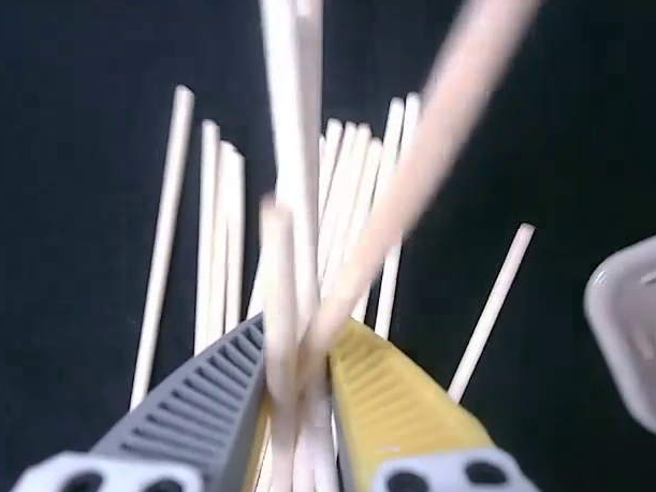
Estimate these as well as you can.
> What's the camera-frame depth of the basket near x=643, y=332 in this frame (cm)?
~18.0 centimetres
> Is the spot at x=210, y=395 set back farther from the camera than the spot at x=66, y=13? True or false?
false
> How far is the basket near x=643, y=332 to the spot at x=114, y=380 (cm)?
~21.1 centimetres
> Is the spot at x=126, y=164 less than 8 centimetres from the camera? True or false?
false
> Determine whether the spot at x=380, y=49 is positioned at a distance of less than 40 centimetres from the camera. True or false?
true
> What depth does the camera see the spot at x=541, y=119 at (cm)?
~18.6 centimetres
